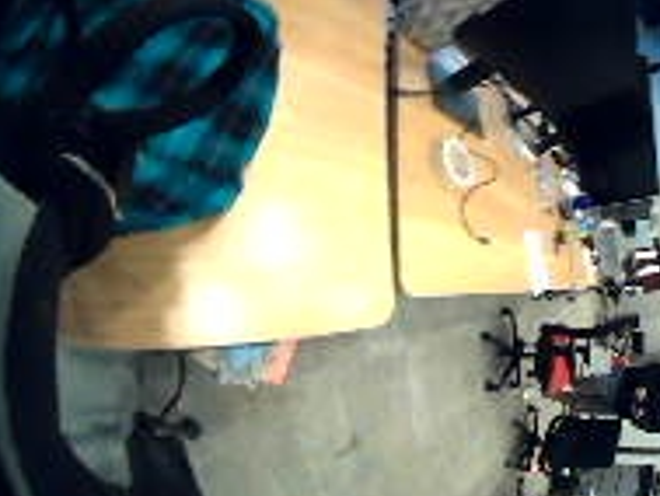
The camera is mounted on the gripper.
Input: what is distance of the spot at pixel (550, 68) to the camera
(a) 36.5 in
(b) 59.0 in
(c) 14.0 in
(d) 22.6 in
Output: c
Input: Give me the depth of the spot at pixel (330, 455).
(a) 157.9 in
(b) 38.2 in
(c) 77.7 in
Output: b
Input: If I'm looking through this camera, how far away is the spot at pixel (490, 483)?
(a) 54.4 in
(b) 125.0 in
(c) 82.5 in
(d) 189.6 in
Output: a
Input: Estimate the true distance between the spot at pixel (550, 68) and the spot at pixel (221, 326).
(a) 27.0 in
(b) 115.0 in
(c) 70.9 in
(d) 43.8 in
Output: a
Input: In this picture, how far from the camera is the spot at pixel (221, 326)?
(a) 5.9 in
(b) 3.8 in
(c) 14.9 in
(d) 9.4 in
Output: d
